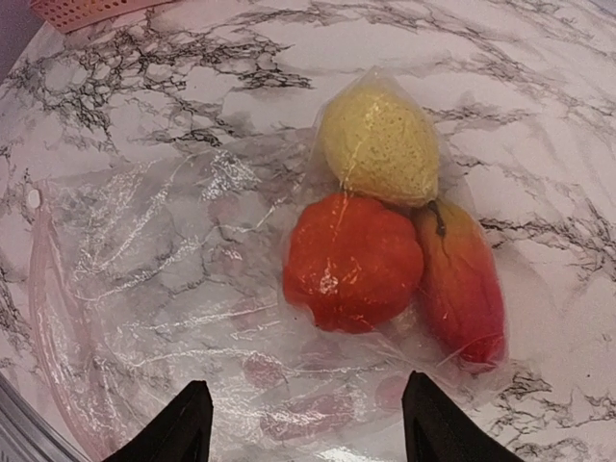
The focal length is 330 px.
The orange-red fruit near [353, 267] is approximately 0.070 m in width.
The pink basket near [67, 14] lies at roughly 0.317 m from the camera.
